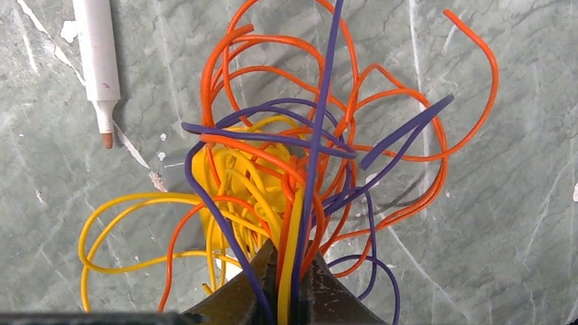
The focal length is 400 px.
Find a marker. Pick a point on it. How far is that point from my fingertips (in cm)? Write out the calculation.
Where the fingertips would meet: at (295, 245), depth ≈ 14.9 cm
Marker: at (106, 87), depth ≈ 15.7 cm
Forward = object depth - fingertip depth = 15.7 - 14.9 = 0.8 cm
Right of the fingertips ≈ -7.6 cm
Down from the fingertips ≈ -6.2 cm
Distance = √(forward² + right² + down²) = √(0.8² + (-7.6)² + (-6.2)²) = 9.8 cm
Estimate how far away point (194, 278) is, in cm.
19.5
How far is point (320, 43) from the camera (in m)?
0.17
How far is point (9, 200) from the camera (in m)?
0.18
